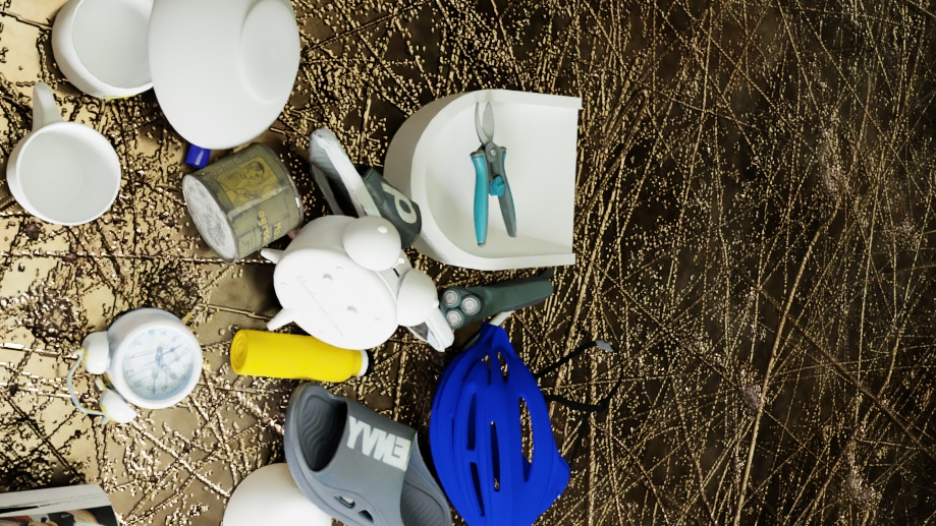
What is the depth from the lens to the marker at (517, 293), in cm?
105.9
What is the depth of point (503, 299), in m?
1.003
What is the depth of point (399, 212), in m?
0.887
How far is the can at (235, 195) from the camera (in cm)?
84.9
